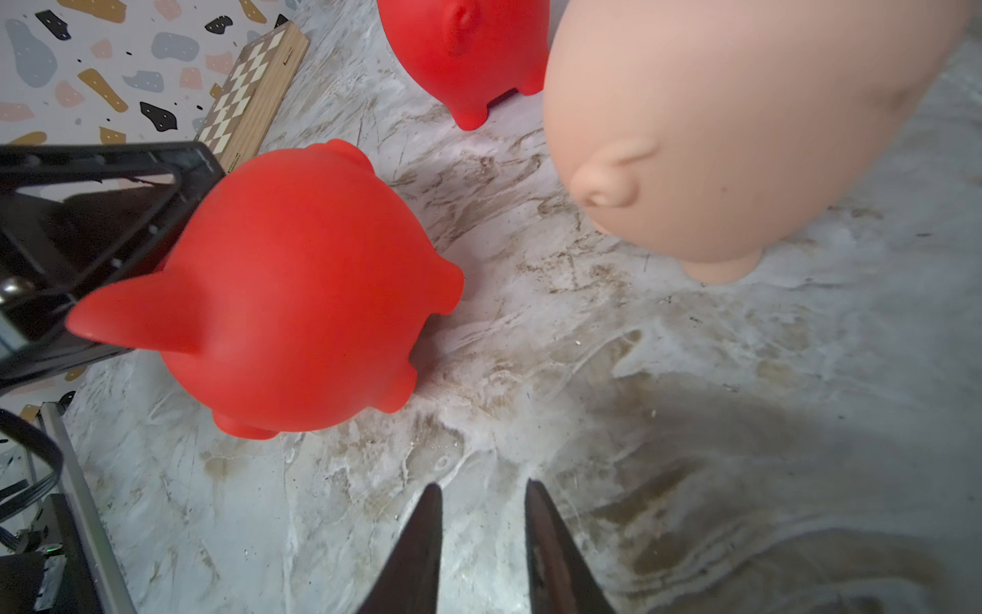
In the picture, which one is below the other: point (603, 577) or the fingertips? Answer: point (603, 577)
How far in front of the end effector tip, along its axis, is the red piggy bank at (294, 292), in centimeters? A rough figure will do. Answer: 4 centimeters
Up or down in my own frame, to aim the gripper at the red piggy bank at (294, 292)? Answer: up
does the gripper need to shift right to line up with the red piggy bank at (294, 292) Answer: no
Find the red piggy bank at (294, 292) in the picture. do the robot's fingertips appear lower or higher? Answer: lower
